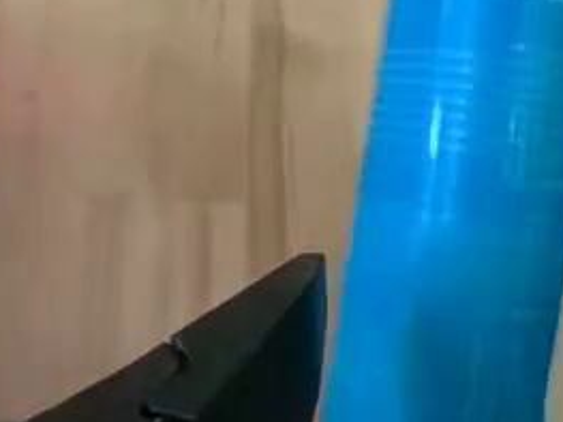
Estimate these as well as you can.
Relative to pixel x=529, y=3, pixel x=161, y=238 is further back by 10 cm.
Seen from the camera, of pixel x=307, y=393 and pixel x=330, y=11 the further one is pixel x=330, y=11.
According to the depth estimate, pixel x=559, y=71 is 9 cm from the camera.
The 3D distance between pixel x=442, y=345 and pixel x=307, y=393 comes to 2 cm.
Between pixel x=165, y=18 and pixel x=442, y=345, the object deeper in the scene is pixel x=165, y=18.
